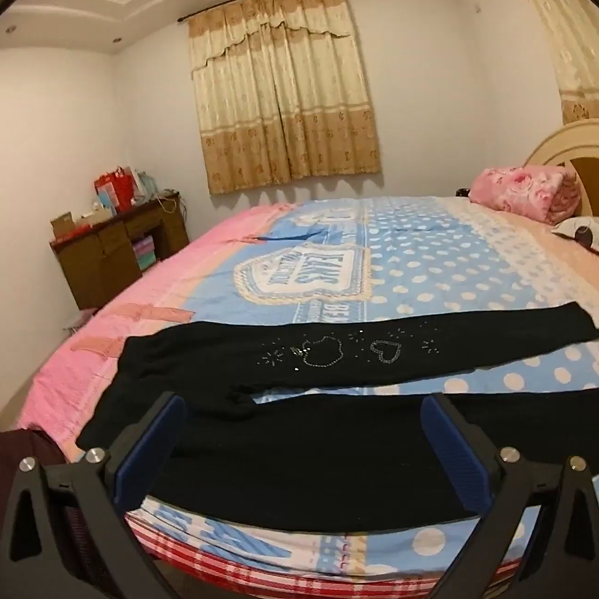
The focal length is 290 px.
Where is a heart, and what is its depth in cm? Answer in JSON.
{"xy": [388, 350], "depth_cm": 38.5}
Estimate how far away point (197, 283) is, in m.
0.665
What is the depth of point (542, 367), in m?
0.284
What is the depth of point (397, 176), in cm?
207.8
